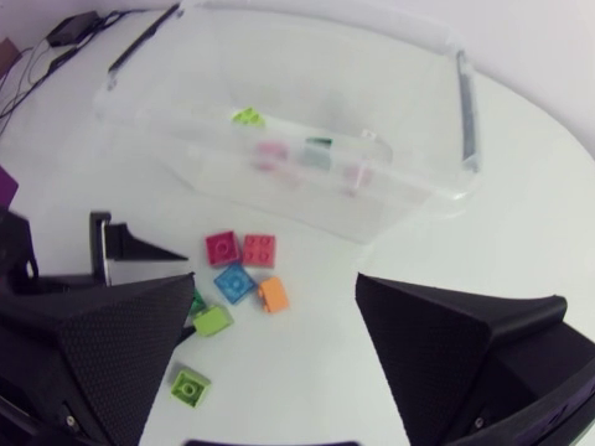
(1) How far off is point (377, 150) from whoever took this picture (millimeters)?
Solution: About 342 mm
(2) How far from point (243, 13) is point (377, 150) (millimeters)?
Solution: About 230 mm
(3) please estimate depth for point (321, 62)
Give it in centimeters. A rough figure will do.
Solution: About 26 cm
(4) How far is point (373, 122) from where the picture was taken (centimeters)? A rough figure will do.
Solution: About 32 cm
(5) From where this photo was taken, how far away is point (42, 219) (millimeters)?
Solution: About 324 mm
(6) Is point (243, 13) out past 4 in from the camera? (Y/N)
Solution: Y
